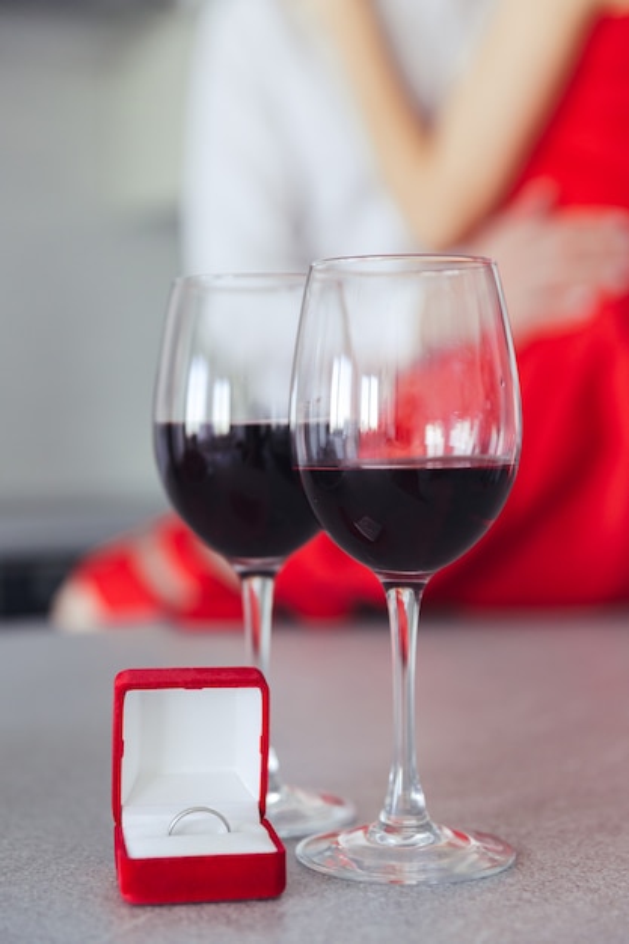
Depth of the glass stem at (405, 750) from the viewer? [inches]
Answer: 29.2 in, roughly.
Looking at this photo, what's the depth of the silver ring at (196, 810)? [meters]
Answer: It's 0.713 m away.
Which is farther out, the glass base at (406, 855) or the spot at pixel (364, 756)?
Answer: The spot at pixel (364, 756) is farther.
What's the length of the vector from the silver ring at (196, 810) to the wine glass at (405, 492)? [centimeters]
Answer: Estimated: 12.8 cm.
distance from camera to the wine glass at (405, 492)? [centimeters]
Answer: 73.1 cm.
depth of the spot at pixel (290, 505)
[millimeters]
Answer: Roughly 837 mm from the viewpoint.
